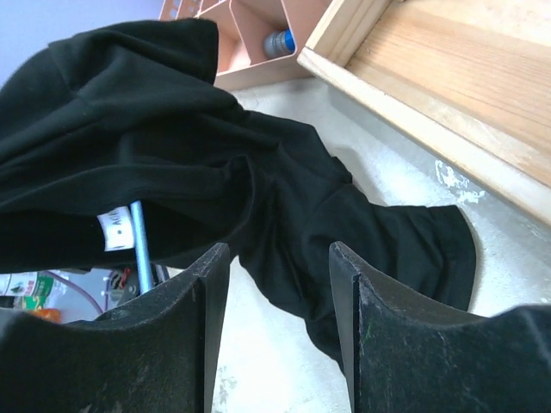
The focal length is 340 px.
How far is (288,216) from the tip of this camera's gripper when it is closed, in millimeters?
146

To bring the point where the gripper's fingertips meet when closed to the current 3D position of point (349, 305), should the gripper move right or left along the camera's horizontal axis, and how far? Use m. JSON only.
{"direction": "right", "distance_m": 0.023}

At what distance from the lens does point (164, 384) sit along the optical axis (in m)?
0.069

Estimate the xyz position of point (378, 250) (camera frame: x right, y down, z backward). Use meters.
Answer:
(0.071, 0.029, -0.246)

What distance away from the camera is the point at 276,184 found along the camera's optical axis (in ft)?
0.994

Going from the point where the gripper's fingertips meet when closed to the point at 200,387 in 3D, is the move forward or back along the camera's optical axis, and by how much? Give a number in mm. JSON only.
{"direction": "back", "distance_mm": 54}

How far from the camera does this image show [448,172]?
0.830 ft

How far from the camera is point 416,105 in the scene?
27.9 centimetres

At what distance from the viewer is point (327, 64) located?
297 millimetres

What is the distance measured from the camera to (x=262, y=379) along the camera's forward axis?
0.341 metres

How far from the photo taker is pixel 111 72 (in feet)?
0.684

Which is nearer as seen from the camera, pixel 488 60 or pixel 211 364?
pixel 211 364

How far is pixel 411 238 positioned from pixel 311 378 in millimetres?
158

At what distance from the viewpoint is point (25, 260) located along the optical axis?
0.177m

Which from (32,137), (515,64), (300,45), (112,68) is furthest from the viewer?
(300,45)

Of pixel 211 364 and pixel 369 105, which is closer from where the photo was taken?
pixel 211 364

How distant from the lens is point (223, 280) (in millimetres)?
132

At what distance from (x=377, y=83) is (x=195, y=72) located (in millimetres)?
165

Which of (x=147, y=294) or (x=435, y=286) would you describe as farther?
(x=435, y=286)

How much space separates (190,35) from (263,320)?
27.5cm

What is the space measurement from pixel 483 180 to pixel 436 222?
0.190 ft

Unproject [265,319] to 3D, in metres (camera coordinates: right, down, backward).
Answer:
(-0.017, 0.115, -0.357)

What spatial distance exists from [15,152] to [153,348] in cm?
17.8

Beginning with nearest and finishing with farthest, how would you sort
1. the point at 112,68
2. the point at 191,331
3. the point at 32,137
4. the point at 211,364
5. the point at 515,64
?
1. the point at 191,331
2. the point at 211,364
3. the point at 32,137
4. the point at 112,68
5. the point at 515,64

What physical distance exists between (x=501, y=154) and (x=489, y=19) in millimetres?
110

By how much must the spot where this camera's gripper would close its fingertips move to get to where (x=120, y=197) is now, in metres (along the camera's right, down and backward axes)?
(-0.088, -0.023, -0.037)

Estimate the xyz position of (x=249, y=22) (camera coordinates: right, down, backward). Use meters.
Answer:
(-0.038, -0.223, -0.398)
